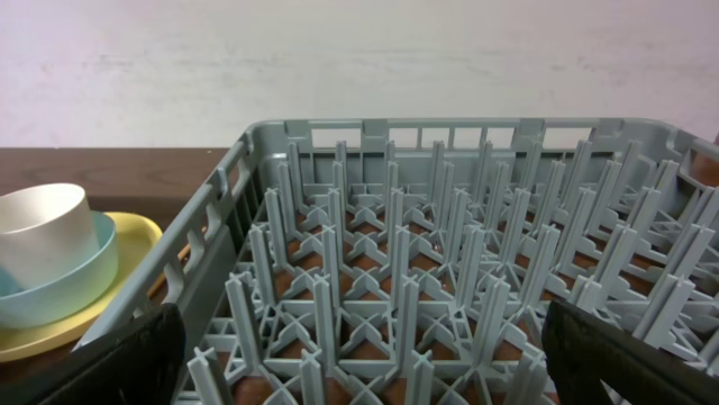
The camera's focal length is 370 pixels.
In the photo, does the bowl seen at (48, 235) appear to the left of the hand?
Yes.

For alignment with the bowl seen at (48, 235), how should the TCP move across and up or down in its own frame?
Move 9.3 in to the left and 2.7 in down.

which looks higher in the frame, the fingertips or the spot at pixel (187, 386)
The fingertips are higher in the frame.

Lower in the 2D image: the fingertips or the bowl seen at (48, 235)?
The fingertips are lower in the 2D image.

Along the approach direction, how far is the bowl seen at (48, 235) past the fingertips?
It's 6.6 in.

